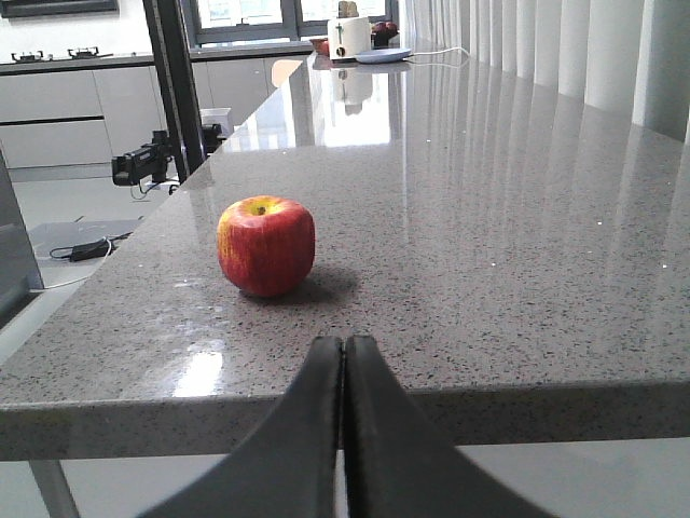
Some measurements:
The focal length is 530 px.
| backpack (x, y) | No backpack visible. |
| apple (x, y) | (x=266, y=244) |
